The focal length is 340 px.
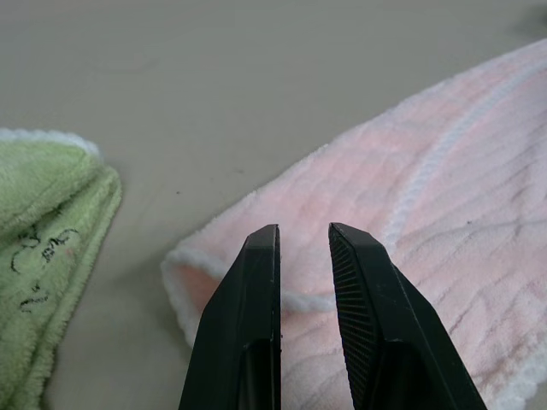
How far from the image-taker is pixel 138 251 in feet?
0.584

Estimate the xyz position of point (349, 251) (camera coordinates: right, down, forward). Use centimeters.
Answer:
(1.8, 1.1, 8.1)

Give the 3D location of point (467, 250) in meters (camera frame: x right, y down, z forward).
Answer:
(0.105, 0.023, 0.180)

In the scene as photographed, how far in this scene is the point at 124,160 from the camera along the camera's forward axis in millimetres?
222

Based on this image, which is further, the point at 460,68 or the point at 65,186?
the point at 460,68

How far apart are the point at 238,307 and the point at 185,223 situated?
0.129 metres

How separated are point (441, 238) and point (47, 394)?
19.8 cm

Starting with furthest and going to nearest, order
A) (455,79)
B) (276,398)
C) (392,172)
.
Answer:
1. (455,79)
2. (392,172)
3. (276,398)

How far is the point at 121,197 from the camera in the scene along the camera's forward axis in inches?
7.89

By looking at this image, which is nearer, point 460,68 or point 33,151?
point 33,151

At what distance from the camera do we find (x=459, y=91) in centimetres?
26.7

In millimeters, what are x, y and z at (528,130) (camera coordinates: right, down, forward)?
(189, -57, 246)

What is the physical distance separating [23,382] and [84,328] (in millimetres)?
29

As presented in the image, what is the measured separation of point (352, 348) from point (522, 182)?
0.676ft

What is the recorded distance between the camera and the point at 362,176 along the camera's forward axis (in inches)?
8.24

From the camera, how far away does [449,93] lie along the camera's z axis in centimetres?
26.6

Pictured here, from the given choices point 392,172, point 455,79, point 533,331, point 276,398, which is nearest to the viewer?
point 276,398

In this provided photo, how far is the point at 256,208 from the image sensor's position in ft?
0.637

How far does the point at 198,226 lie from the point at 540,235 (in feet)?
0.630

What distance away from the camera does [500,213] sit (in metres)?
0.197

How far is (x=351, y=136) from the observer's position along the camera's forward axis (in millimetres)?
230

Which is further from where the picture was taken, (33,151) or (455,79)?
(455,79)

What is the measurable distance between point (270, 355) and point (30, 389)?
0.398ft
